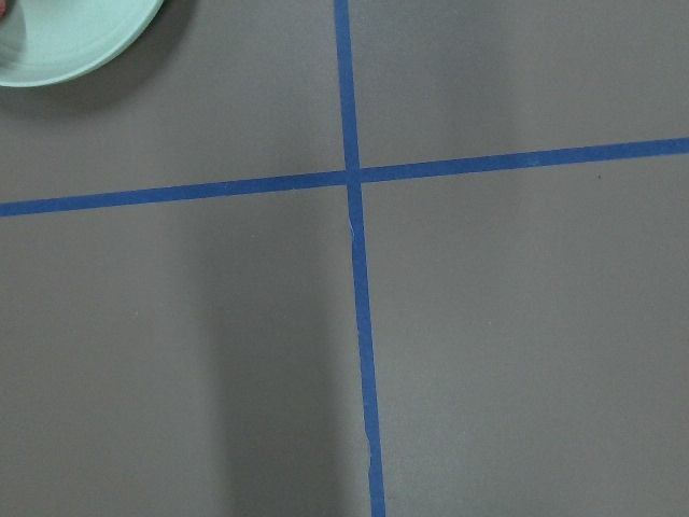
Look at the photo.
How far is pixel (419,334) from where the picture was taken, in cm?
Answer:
The depth is 35.1 cm.
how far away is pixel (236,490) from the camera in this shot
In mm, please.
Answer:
Roughly 369 mm from the viewpoint.
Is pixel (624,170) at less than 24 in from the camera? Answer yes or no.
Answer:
yes
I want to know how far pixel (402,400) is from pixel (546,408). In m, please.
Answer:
Straight line: 0.100 m.
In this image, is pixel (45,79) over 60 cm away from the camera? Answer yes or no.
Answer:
no
